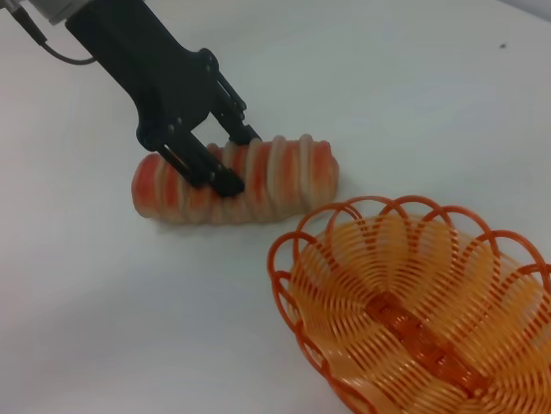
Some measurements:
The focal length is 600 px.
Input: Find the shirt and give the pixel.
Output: not in this picture
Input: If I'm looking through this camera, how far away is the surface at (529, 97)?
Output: 0.454 m
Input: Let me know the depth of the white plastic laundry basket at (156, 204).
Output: no white plastic laundry basket in view
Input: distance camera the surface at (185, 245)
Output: 0.413 m
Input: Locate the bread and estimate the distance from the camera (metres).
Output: (282, 169), 0.391 m
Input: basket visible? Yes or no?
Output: yes
